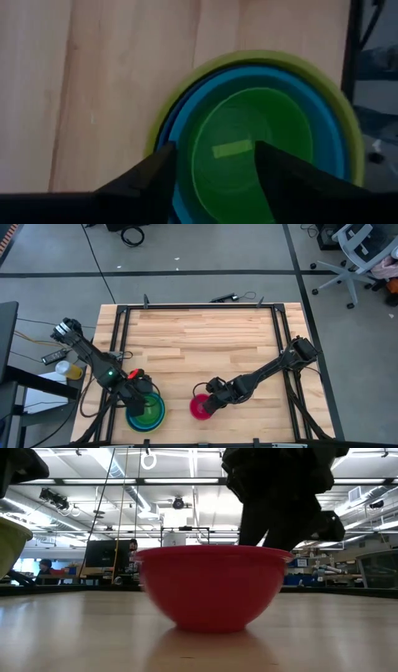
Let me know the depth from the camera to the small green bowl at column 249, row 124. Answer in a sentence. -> Relative to the camera, the small green bowl at column 249, row 124 sits at a depth of 8.2 inches.
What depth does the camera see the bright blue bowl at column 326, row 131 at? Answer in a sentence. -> The bright blue bowl at column 326, row 131 appears at a camera distance of 6.9 inches.
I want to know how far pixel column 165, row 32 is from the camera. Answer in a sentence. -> The depth of pixel column 165, row 32 is 9.1 inches.
